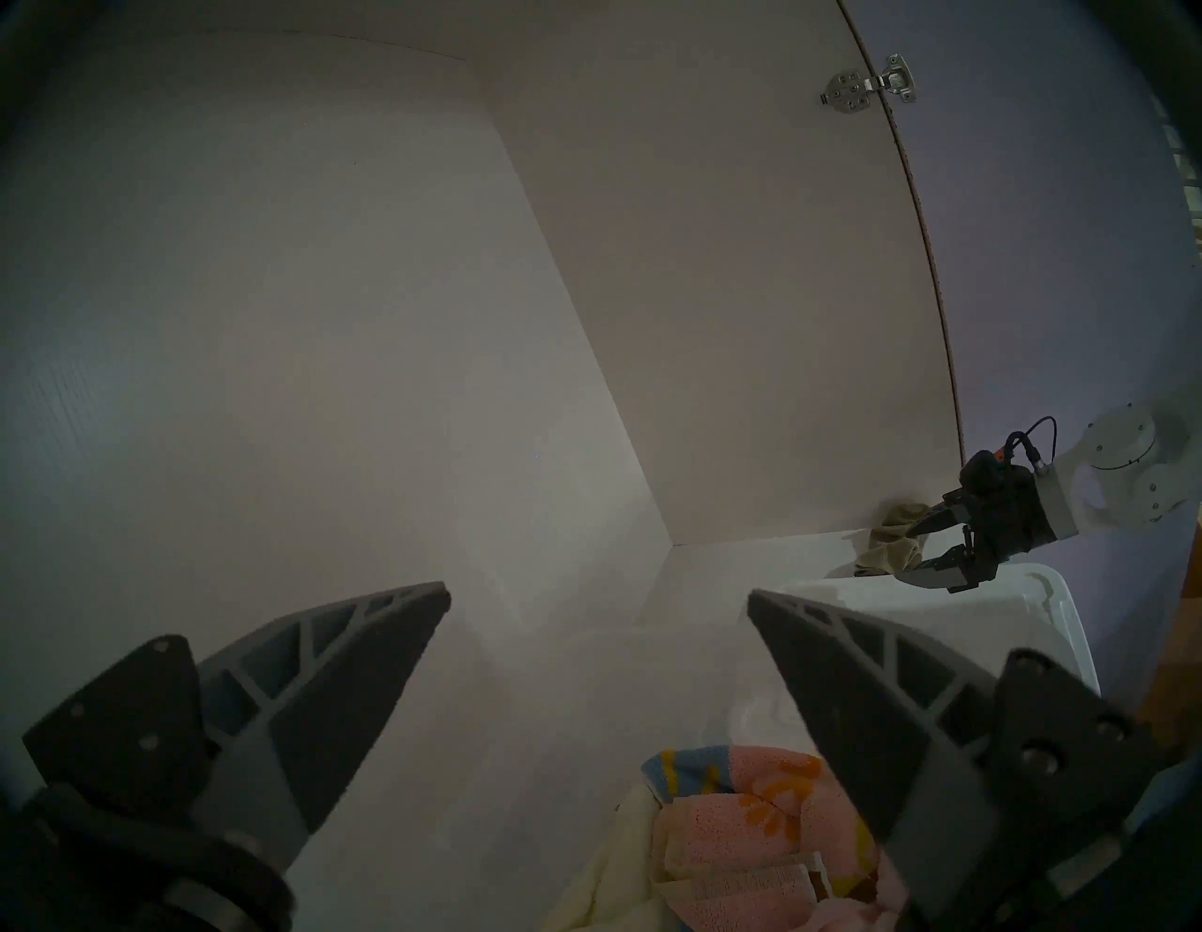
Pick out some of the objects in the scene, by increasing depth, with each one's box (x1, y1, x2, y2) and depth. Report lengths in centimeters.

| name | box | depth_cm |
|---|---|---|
| cream towel | [540, 782, 680, 932] | 33.8 |
| pink patterned towel | [642, 746, 907, 932] | 33.9 |
| white plastic bin | [293, 564, 1096, 932] | 45.3 |
| metal cabinet hinge | [821, 54, 916, 113] | 46.3 |

